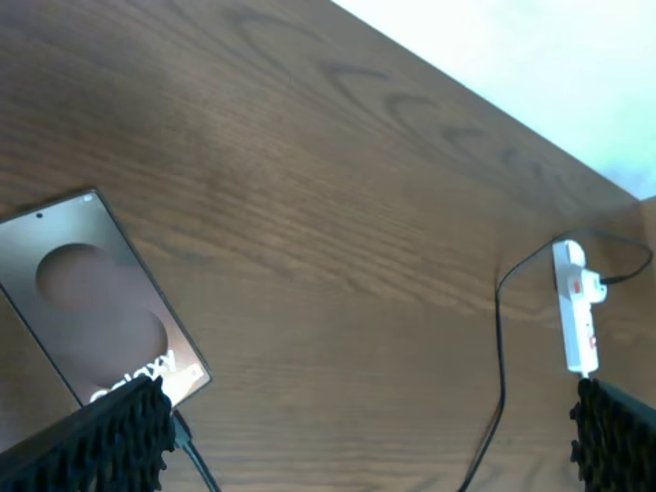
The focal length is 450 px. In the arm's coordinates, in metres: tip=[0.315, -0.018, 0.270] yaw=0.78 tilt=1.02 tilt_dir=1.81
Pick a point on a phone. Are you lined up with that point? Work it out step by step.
Phone: pixel (56, 252)
Spot straight below the gripper: (110, 409)
Offset right in the image ≈ -0.053 m
Offset up in the image ≈ 0.097 m
Image right, in the arm's axes = (cos(yaw), sin(yaw)) = (cos(0.78), sin(0.78)) = (0.711, 0.703)
Image up, in the arm's axes = (-sin(yaw), cos(yaw)) = (-0.703, 0.711)
Move = offset right * image right + offset up * image up = -0.053 * (0.711, 0.703) + 0.097 * (-0.703, 0.711) = (-0.106, 0.032) m
Target = tip + move = (0.315, -0.018) + (-0.106, 0.032) = (0.209, 0.014) m
Length of the move = sqrt((-0.106)^2 + 0.032^2) = 0.111 m
Lined up (within 0.02 m)? 0.111 >= 0.02, so no
